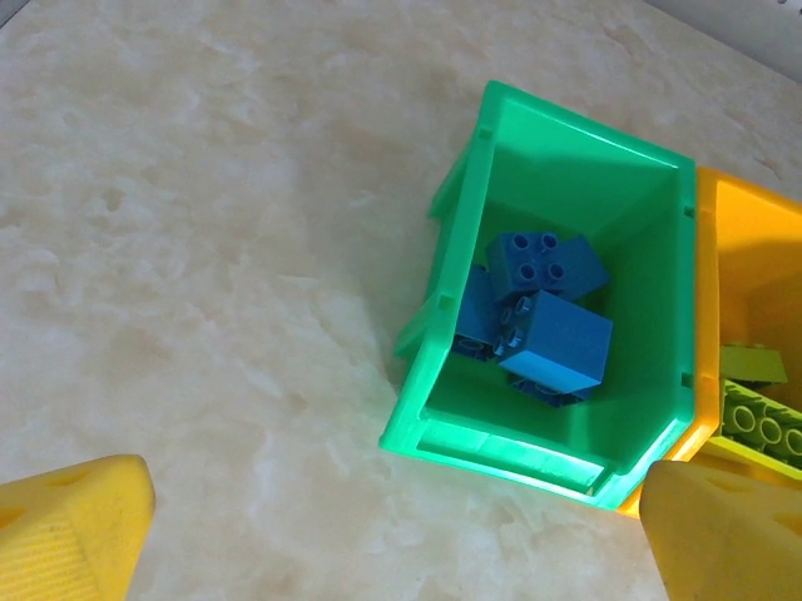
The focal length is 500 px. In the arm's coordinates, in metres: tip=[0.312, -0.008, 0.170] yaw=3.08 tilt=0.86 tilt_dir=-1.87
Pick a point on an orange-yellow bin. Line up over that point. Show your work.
Orange-yellow bin: pixel (738, 252)
Where the gripper would land: (308, 490)
Gap right in the image ≈ 0.248 m
Gap up in the image ≈ 0.138 m
Image right, in the arm's axes = (cos(yaw), sin(yaw)) = (cos(3.08), sin(3.08)) = (-0.998, 0.062)
Image up, in the arm's axes = (-sin(yaw), cos(yaw)) = (-0.062, -0.998)
Move = gap right × image right + gap up × image up = 0.248 × (-0.998, 0.062) + 0.138 × (-0.062, -0.998) = (-0.256, -0.122) m
Goal = tip + move = (0.312, -0.008) + (-0.256, -0.122) = (0.056, -0.130) m
Length of the move = √((-0.256)² + (-0.122)²) = 0.284 m
Already lined up (within 0.02 m)? 0.284 ≥ 0.02, so no
